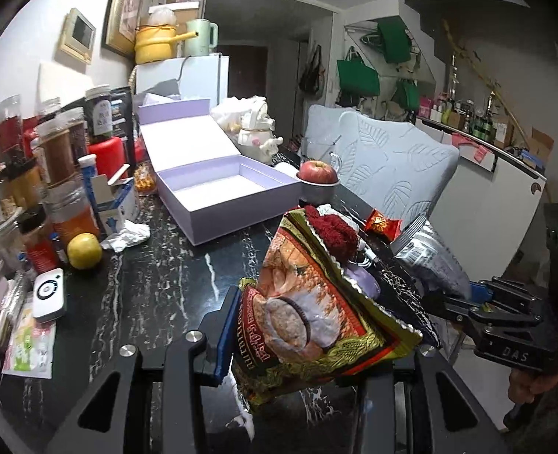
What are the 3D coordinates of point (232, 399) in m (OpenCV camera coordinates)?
(-0.040, 0.148, 0.151)

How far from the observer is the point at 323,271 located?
74 mm

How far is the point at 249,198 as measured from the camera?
35.8 cm

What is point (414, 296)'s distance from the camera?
26.5 centimetres

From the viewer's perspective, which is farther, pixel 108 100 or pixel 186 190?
pixel 186 190

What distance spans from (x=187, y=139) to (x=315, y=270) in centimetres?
57.0

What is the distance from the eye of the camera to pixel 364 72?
5.475ft

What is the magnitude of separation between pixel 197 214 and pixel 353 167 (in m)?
0.549

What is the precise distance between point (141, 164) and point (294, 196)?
39.8 cm

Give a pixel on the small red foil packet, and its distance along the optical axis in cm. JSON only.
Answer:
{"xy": [382, 223], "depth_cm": 37.4}

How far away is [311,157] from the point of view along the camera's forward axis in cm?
52.8

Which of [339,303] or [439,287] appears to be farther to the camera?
[439,287]

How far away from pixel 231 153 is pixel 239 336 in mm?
530

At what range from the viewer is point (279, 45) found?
294.3 cm

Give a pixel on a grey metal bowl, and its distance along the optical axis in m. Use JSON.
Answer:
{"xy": [318, 193], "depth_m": 0.435}

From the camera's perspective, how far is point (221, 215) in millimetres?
337

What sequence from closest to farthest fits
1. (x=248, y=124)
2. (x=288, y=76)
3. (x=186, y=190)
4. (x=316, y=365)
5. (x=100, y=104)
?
(x=316, y=365) < (x=100, y=104) < (x=186, y=190) < (x=248, y=124) < (x=288, y=76)

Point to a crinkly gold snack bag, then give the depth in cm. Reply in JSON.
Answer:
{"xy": [314, 309], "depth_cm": 6.6}

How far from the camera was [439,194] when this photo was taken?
1.498 feet

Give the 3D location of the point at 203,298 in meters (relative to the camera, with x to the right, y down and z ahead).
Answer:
(-0.089, 0.083, 0.247)

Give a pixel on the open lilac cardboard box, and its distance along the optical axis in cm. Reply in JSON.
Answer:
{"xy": [218, 191], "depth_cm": 48.7}

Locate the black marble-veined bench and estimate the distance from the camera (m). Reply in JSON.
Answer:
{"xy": [159, 280], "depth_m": 0.261}
